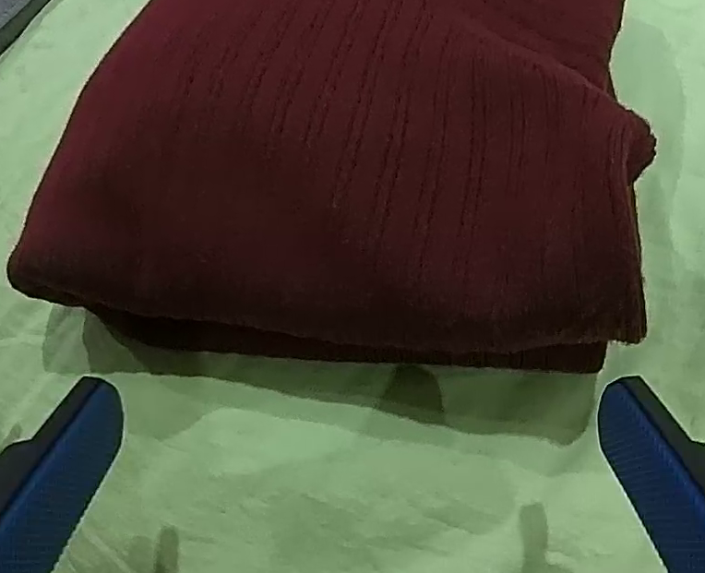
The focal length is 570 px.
Q1. Which has the larger distance to the camera, the surface at (551, 290) or the surface at (524, 84)?
A1. The surface at (524, 84)

Q2. What is the depth separation between the surface at (29, 469) and the surface at (626, 265), the farther of the two, in centimetres?
A2. About 4.2 centimeters

Q3. Does the surface at (132, 187) lie farther from the camera than the surface at (82, 53)? (yes/no)
A3. No

Q4. How far does the surface at (360, 99) lie from the point of view of this shot, in centimetres?
A4. About 16.4 centimeters

Q5. Let me check the distance from the surface at (82, 53) to the surface at (29, 469). Give it in centimetres.
A5. About 36.4 centimeters

